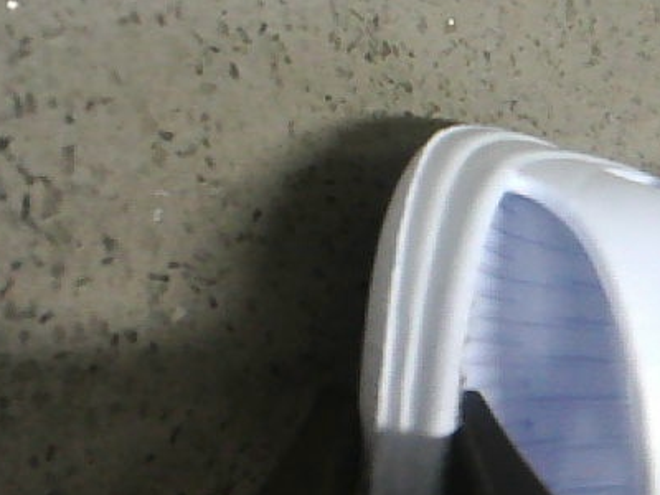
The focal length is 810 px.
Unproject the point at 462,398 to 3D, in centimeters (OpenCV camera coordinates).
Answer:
(1.8, 2.0, 10.8)

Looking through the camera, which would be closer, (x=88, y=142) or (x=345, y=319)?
(x=88, y=142)

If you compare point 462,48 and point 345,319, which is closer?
point 345,319

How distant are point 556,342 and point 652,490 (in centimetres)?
2.9

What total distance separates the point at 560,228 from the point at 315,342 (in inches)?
1.87

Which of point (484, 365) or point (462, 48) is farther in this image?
point (462, 48)

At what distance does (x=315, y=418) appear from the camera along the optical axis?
102 millimetres

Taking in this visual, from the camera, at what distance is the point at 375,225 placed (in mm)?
157

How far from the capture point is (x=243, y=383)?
0.134 m

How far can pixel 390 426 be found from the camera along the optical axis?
0.327 ft

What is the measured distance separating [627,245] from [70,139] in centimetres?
9.2

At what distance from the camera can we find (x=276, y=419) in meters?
0.138

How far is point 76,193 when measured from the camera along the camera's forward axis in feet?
0.388

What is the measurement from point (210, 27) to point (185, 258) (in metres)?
0.039

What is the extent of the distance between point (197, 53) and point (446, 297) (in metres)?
0.058

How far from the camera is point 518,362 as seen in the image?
0.478 feet

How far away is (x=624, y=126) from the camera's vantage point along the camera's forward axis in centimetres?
22.9

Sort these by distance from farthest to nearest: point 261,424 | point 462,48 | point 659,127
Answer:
point 659,127
point 462,48
point 261,424

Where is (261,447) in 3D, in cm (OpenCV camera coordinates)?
(-1.1, 3.3, 13.6)

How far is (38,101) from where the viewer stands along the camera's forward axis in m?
0.116

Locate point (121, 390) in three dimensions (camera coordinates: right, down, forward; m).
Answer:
(-0.029, 0.020, 0.120)

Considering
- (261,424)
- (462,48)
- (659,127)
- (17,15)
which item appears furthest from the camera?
(659,127)

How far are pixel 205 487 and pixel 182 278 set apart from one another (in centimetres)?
3.2
